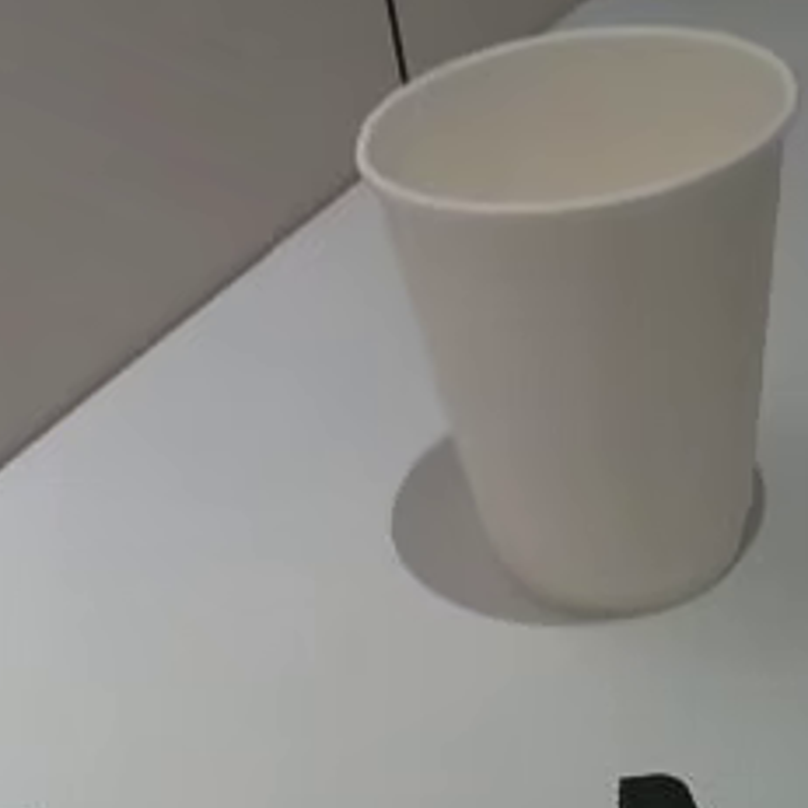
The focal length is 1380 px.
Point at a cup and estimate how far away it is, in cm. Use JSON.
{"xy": [641, 341], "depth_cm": 27.1}
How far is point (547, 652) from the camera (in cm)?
32.0
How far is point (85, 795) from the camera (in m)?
0.313
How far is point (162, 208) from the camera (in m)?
0.473
